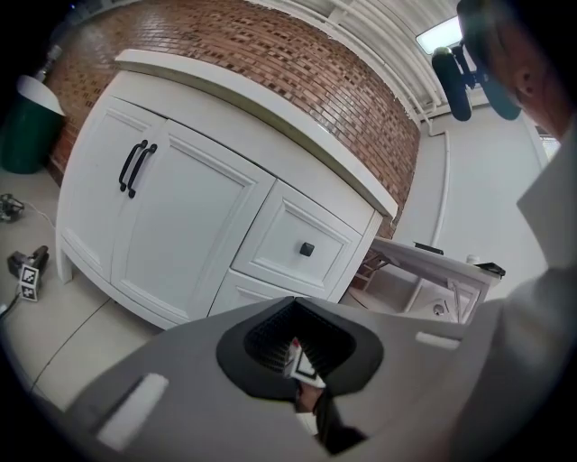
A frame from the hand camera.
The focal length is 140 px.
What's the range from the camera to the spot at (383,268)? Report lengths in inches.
40.8 in
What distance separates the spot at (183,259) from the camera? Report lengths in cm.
26.0 cm
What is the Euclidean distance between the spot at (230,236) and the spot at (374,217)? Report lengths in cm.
41.4 cm
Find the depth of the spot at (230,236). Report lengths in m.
0.282 m
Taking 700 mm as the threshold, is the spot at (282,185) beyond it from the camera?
No
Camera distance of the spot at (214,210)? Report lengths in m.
0.266 m
